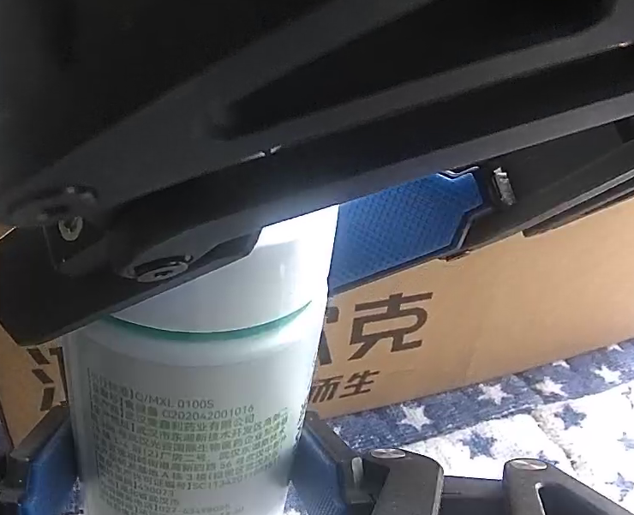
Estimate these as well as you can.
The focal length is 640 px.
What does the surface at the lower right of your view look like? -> Blue and white fabric with a star pattern.
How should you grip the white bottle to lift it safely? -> Gently around its sides, keeping it upright.
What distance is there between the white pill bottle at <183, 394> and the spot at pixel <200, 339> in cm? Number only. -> 1.1
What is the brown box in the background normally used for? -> It is normally used for packing, storing or shipping things.
